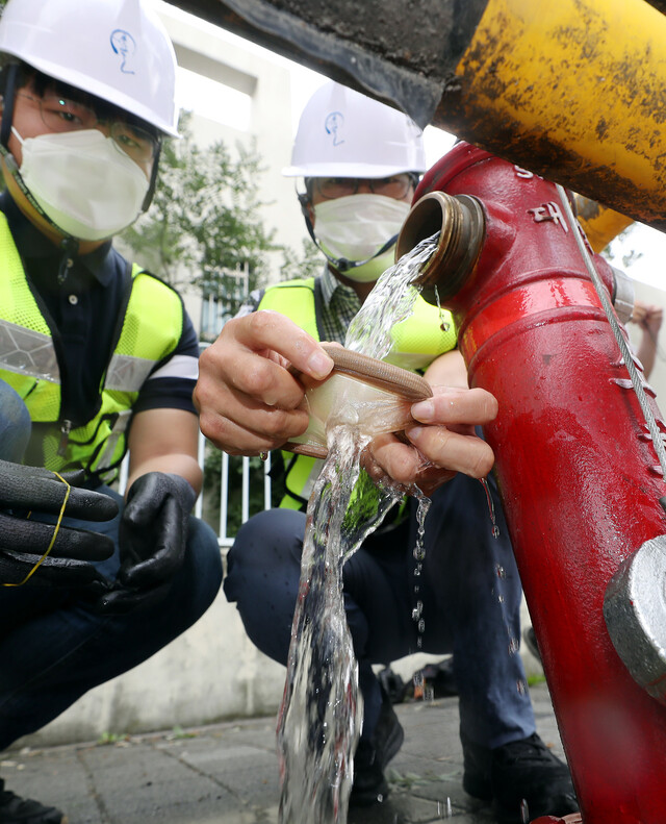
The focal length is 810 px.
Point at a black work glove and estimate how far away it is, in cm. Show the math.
Pixel: (151, 541)
Opposite edges: (128, 612), (171, 474)
Span in the image = sqrt((171 - 128)^2 + (612 - 474)^2) = 145 px
Physical span ≈ 14.9 cm
Depth = focal length * physical span / span in the image = 810 * 14.9 / 145 = 83.2 cm
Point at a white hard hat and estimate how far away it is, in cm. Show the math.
Pixel: (354, 138)
Opposite edges: (297, 132), (423, 144)
Span in the image = sqrt((423 - 297)^2 + (144 - 132)^2) = 127 px
Physical span ≈ 18.0 cm
Depth = focal length * physical span / span in the image = 810 * 18.0 / 127 = 114.8 cm
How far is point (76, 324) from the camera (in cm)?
96.9
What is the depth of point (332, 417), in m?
0.66
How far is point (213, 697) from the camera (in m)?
1.50
